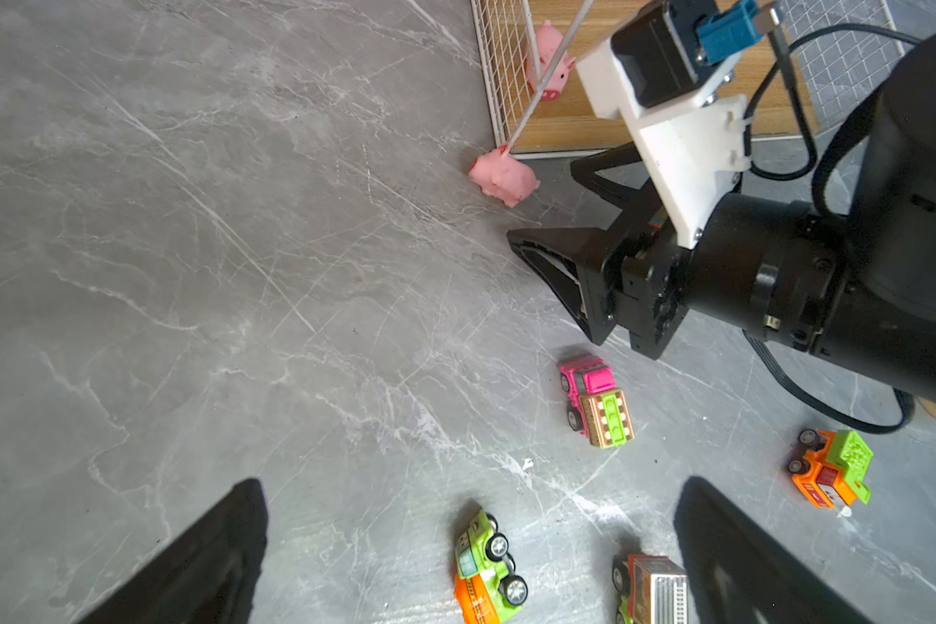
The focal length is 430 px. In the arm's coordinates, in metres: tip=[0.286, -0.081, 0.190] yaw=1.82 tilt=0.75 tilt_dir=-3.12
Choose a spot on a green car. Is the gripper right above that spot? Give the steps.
Green car: pixel (488, 572)
Where the gripper would land: (412, 428)
Gap right in the picture ≈ 0.041 m
Gap up in the picture ≈ -0.068 m
Picture right, in the arm's axes = (cos(yaw), sin(yaw)) = (cos(1.82), sin(1.82)) = (-0.247, 0.969)
Picture up, in the arm's axes = (-sin(yaw), cos(yaw)) = (-0.969, -0.247)
Move = gap right × picture right + gap up × picture up = 0.041 × (-0.247, 0.969) + (-0.068) × (-0.969, -0.247) = (0.056, 0.057) m
Goal = tip + move = (0.286, -0.081) + (0.056, 0.057) = (0.342, -0.024) m
Length of the move = √(0.056² + 0.057²) = 0.080 m
Lined up (within 0.02 m)? 0.080 ≥ 0.02, so no
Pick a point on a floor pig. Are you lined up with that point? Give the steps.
Floor pig: pixel (504, 181)
Where the gripper would land: (412, 428)
Gap right in the picture ≈ 0.054 m
Gap up in the picture ≈ 0.147 m
Picture right, in the arm's axes = (cos(yaw), sin(yaw)) = (cos(1.82), sin(1.82)) = (-0.247, 0.969)
Picture up, in the arm's axes = (-sin(yaw), cos(yaw)) = (-0.969, -0.247)
Move = gap right × picture right + gap up × picture up = 0.054 × (-0.247, 0.969) + 0.147 × (-0.969, -0.247) = (-0.156, 0.016) m
Goal = tip + move = (0.286, -0.081) + (-0.156, 0.016) = (0.130, -0.065) m
Length of the move = √((-0.156)² + 0.016²) = 0.157 m
Lined up (within 0.02 m)? 0.157 ≥ 0.02, so no
